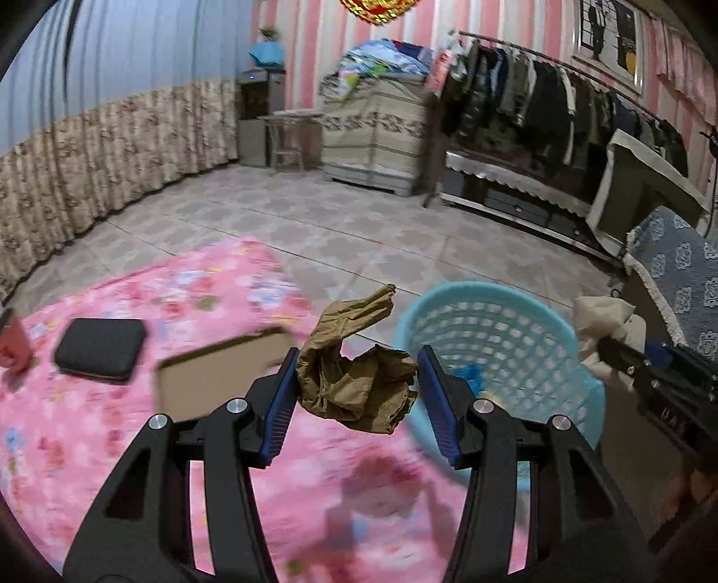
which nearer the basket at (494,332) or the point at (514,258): The basket at (494,332)
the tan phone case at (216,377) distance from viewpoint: 220 mm
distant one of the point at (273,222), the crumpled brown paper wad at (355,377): The point at (273,222)
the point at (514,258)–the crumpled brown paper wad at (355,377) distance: 1601 mm
